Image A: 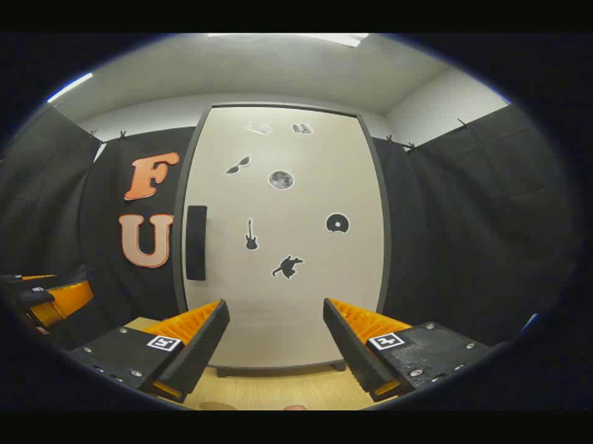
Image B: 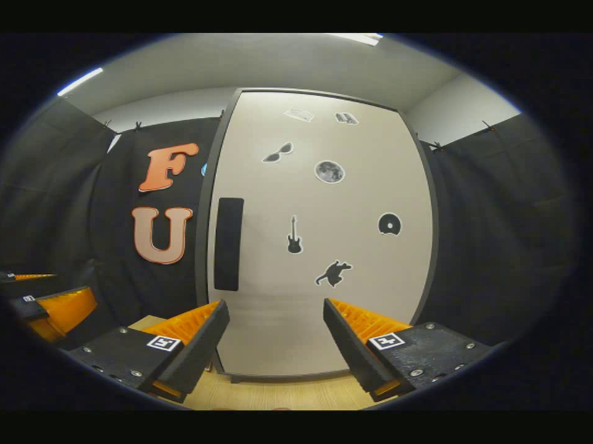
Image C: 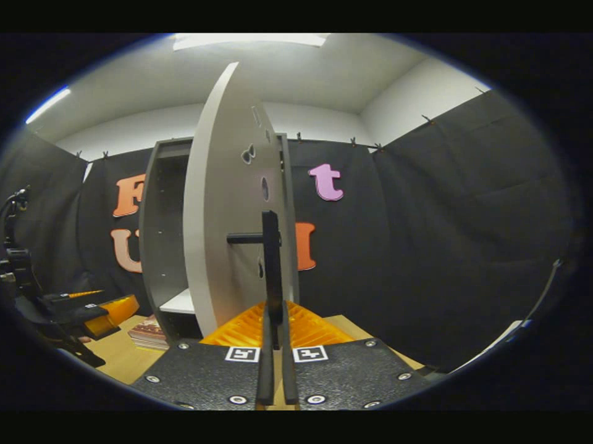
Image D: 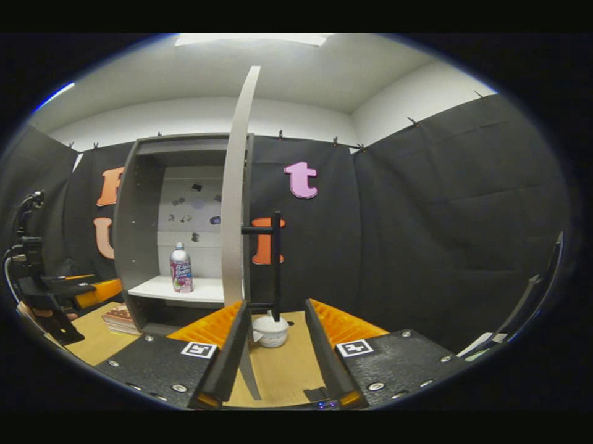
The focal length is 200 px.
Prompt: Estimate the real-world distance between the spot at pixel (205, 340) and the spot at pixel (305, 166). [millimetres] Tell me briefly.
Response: It's about 1248 millimetres.

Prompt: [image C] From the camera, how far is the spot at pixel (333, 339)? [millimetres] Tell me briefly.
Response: 82 millimetres.

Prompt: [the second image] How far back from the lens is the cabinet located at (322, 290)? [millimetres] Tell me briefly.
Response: Maybe 236 millimetres.

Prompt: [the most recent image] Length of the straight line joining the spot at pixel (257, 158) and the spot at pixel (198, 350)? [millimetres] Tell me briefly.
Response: It comes to 1237 millimetres.

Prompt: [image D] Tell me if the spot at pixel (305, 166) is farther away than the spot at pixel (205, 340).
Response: yes

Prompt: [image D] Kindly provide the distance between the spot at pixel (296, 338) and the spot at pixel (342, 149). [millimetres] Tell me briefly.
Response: Looks like 1384 millimetres.

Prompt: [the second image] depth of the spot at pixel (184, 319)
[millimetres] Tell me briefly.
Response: Close to 92 millimetres.

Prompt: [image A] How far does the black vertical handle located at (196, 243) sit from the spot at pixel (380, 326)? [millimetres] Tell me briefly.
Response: Around 250 millimetres, point to point.

